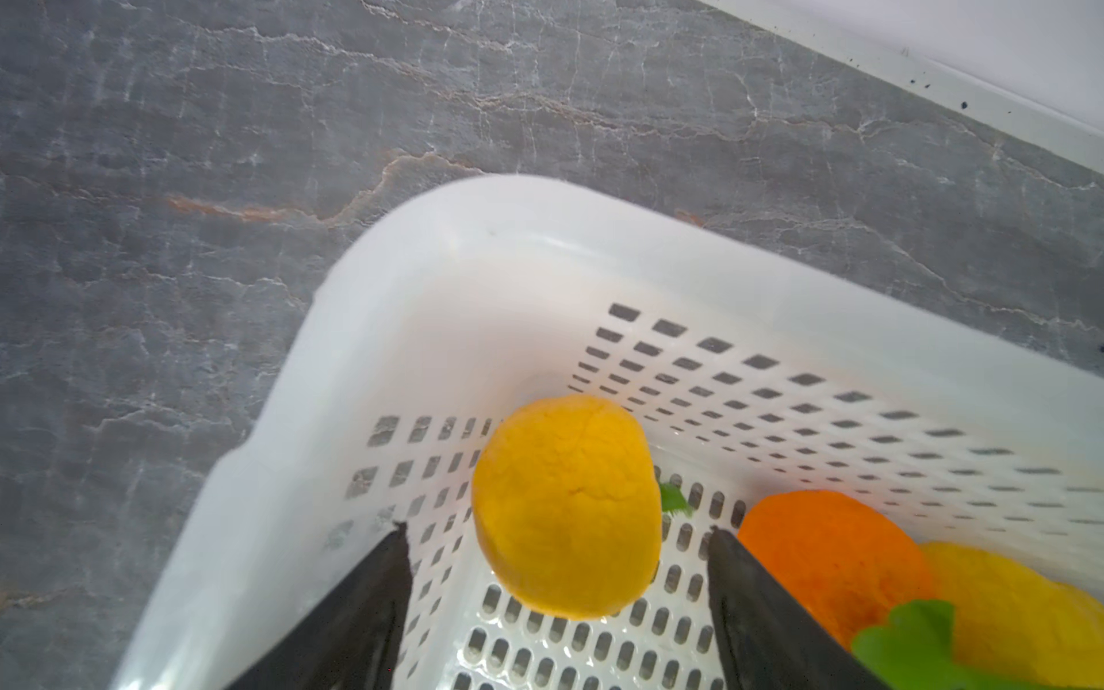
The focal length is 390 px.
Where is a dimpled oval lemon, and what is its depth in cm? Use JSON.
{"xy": [565, 490], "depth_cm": 10.6}
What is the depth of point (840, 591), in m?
0.120
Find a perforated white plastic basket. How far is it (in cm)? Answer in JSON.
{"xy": [519, 288], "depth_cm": 8.6}
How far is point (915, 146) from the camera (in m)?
0.192
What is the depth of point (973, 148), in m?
0.193
